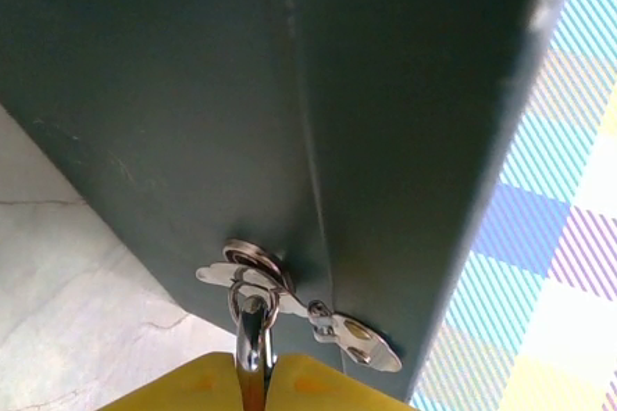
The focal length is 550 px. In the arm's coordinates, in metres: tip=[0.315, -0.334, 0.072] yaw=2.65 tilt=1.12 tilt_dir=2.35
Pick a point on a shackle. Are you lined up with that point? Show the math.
Shackle: at (253, 331)
Going straight down, the gripper lands at: (31, 279)
Error right in the picture ~ 0.003 m
Error up in the picture ~ 0.011 m (measured parallel to the ground, though from here the point appears below the landing spot)
Picture right, in the arm's axes = (cos(yaw), sin(yaw)) = (cos(2.65), sin(2.65)) = (-0.882, 0.472)
Picture up, in the arm's axes = (-sin(yaw), cos(yaw)) = (-0.472, -0.882)
Move = error right * picture right + error up * picture up = 0.003 * (-0.882, 0.472) + 0.011 * (-0.472, -0.882) = (-0.008, -0.008) m
Target = tip + move = (0.315, -0.334) + (-0.008, -0.008) = (0.307, -0.342) m
Length of the move = sqrt((-0.008)**2 + (-0.008)**2) = 0.011 m
Lined up (within 0.02 m)? 0.011 < 0.02, so yes
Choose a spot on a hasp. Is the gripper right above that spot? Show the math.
Hasp: at (256, 264)
Going straight down, the gripper lands at: (31, 279)
Error right in the picture ~ 0.013 m
Error up in the picture ~ 0.015 m
Picture right, in the arm's axes = (cos(yaw), sin(yaw)) = (cos(2.65), sin(2.65)) = (-0.882, 0.472)
Picture up, in the arm's axes = (-sin(yaw), cos(yaw)) = (-0.472, -0.882)
Move = error right * picture right + error up * picture up = 0.013 * (-0.882, 0.472) + 0.015 * (-0.472, -0.882) = (-0.019, -0.007) m
Target = tip + move = (0.315, -0.334) + (-0.019, -0.007) = (0.296, -0.341) m
Length of the move = sqrt((-0.019)**2 + (-0.007)**2) = 0.02025 m
Lined up (within 0.02 m)? 0.02025 >= 0.02, so no
